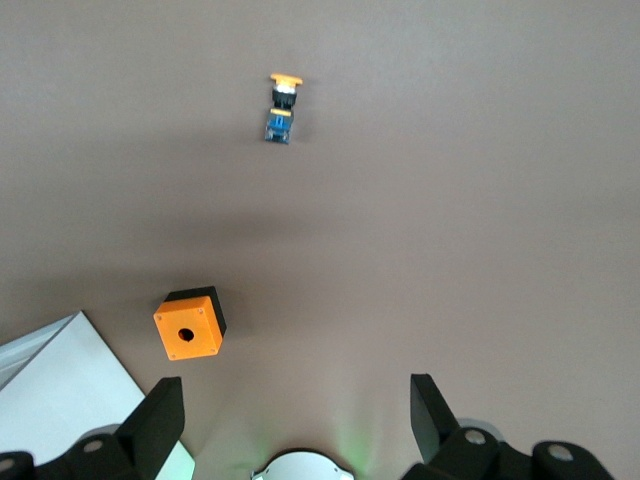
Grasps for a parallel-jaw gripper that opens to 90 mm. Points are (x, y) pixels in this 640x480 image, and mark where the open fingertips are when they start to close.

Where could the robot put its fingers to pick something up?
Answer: [[263, 106], [302, 112]]

